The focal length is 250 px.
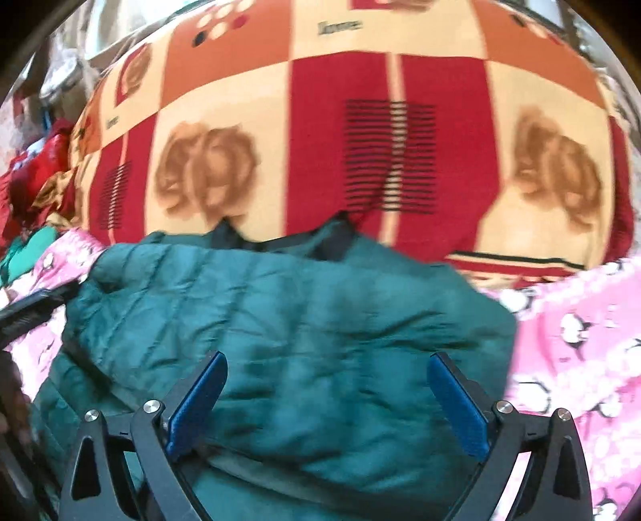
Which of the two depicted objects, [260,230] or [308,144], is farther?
[260,230]

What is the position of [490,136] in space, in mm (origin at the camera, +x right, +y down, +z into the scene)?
(198, -175, 202)

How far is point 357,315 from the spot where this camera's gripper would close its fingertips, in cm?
4.8

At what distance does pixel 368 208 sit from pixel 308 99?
0.16m

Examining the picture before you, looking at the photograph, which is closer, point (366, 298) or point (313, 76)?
point (366, 298)

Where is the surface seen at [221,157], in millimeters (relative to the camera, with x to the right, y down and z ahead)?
(-135, -167, 276)

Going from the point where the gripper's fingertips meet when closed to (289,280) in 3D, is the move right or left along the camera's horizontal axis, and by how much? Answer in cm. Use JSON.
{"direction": "left", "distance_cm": 2.6}

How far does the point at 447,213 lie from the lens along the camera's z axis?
9.49 inches

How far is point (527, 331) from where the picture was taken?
199mm

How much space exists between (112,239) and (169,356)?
1.338ft

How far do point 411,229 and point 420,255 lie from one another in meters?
0.03

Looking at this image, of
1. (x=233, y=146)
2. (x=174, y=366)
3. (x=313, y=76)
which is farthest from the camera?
(x=233, y=146)

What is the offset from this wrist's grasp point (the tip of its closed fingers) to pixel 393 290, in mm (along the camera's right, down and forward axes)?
(50, -32, 45)

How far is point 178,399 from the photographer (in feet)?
0.23

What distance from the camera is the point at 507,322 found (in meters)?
0.16

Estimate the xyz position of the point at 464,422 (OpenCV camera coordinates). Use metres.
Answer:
(0.052, 0.051, 0.070)

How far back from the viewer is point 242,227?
0.29 meters

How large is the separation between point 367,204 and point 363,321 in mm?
145

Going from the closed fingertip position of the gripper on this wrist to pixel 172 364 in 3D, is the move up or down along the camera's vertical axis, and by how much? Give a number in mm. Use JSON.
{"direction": "down", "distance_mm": 22}

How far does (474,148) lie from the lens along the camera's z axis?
8.42 inches

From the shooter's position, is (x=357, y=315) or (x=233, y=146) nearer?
(x=357, y=315)

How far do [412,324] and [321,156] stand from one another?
0.674 feet

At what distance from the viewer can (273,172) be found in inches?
10.59

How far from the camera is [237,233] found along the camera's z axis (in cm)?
28.3

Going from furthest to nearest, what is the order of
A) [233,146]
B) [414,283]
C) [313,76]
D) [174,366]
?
[233,146] > [313,76] > [414,283] > [174,366]

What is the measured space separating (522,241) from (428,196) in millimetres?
135

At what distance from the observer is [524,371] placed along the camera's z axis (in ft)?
0.58
